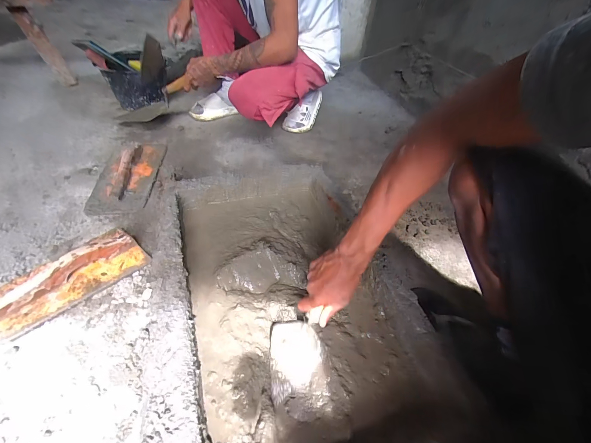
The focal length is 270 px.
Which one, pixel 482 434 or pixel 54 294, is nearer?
pixel 482 434

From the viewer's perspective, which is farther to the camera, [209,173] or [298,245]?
[209,173]

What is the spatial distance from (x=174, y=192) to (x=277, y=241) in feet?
0.895

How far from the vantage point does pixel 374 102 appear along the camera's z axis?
141.3cm

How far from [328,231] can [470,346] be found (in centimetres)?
38.4

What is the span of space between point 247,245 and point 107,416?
37.2cm

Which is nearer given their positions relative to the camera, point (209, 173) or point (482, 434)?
point (482, 434)

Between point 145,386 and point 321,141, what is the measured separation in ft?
3.194

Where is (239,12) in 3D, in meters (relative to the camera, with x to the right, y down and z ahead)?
(-0.202, -0.756, 0.969)

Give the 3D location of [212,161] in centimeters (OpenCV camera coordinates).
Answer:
(-29.3, -21.0, 94.4)

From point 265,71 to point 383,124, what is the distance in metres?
0.660

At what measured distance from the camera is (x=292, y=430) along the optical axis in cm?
41.8

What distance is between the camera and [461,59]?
3.418 ft

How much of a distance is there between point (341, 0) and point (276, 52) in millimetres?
919

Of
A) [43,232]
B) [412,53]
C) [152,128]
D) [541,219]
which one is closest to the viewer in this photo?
[541,219]

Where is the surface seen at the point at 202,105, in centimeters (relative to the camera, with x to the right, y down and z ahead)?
(-40.1, -50.0, 115.6)

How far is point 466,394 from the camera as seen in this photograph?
0.408 metres

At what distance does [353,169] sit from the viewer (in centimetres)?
97.6

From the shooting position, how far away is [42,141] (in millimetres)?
918

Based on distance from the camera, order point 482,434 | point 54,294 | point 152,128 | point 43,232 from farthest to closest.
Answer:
1. point 152,128
2. point 43,232
3. point 54,294
4. point 482,434

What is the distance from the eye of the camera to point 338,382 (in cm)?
45.6

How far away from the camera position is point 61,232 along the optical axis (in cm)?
67.4

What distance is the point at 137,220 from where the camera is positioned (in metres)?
0.722
